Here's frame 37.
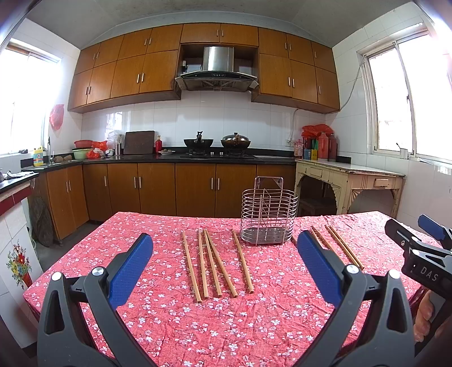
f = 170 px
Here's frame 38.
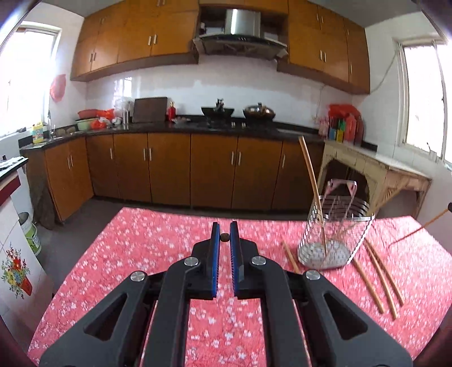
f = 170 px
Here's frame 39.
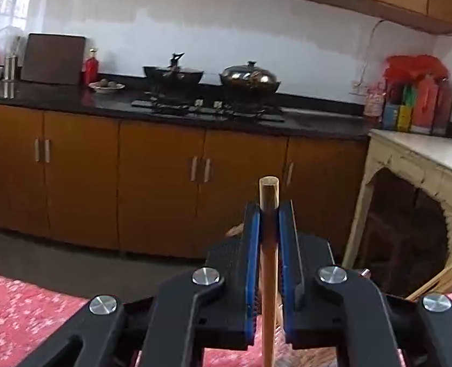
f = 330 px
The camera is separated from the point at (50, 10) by one hundred sixty-seven centimetres.
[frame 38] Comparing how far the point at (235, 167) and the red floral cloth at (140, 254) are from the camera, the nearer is the red floral cloth at (140, 254).
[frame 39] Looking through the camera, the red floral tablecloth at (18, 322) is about forty centimetres away.
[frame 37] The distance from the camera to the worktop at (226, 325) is nineteen centimetres.
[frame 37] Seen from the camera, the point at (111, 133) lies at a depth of one hundred eighty-eight centimetres.
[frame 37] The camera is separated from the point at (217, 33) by one hundred forty-six centimetres.
